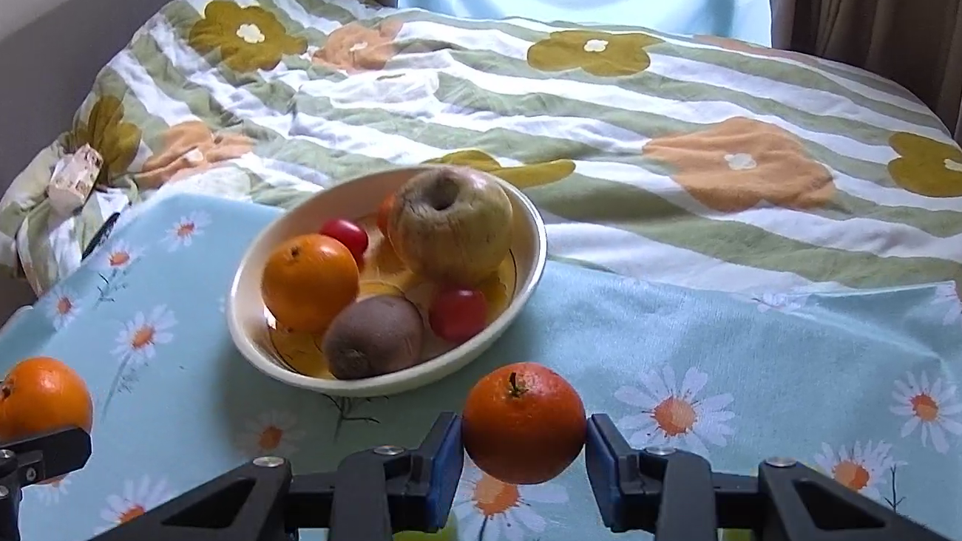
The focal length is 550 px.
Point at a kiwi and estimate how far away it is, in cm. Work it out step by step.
Pixel: (375, 336)
Edges: (322, 349), (422, 324)
Span in the image = sqrt((422 - 322)^2 + (349 - 324)^2) = 103 px
Real span: about 5.2 cm
Distance = focal length * real span / span in the image = 550 * 5.2 / 103 = 27.8 cm
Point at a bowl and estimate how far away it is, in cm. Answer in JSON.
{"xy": [248, 326], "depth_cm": 29.8}
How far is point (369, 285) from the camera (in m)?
0.344
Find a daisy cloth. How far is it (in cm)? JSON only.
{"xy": [868, 386], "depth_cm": 26.2}
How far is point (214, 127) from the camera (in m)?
1.011
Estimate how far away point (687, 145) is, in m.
0.787
